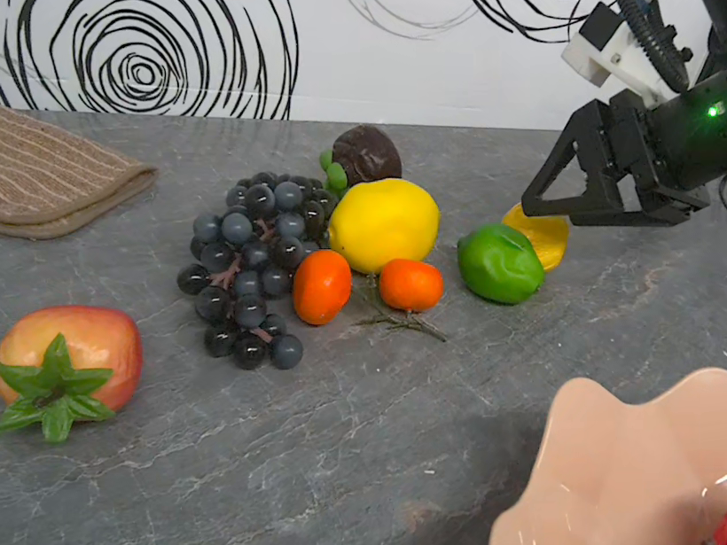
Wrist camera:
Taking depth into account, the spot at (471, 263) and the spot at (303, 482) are 0.195 metres apart.
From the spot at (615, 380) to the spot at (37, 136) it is 0.468 metres.
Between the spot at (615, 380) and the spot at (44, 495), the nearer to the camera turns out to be the spot at (44, 495).
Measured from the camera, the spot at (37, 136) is 0.497 metres away.
